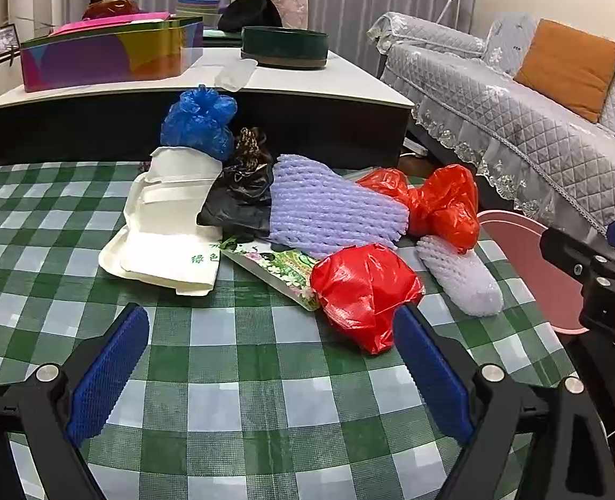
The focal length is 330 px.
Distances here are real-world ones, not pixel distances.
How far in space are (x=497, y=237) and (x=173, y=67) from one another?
1.789 feet

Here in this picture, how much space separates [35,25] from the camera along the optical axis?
0.99 metres

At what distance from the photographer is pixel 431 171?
119.2 cm

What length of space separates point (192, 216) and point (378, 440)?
0.746 ft

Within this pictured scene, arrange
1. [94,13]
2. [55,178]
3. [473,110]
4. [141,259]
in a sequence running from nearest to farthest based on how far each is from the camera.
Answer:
[141,259] → [55,178] → [94,13] → [473,110]

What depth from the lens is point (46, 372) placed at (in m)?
0.06

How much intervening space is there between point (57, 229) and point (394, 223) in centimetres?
31.9

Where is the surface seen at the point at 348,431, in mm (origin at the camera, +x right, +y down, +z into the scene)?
(27, 109, 175)

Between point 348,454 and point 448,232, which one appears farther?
point 448,232

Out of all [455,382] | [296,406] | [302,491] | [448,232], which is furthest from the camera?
[448,232]

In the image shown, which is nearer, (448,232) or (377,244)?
(377,244)

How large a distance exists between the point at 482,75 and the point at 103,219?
128.4 cm

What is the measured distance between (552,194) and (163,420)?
0.86 metres

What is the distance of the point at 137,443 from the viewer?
14.4cm

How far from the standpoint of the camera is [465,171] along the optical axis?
27.1 centimetres

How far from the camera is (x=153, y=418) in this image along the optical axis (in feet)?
0.52

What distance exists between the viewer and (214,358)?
199mm

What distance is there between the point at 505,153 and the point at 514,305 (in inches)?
28.34

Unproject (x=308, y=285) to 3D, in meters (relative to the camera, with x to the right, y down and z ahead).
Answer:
(0.001, 0.026, 0.237)

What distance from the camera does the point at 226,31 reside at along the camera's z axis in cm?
63.0

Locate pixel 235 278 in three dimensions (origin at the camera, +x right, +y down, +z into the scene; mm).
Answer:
(-56, 23, 253)

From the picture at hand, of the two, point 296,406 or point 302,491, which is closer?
point 302,491

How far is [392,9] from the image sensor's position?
69.07 inches
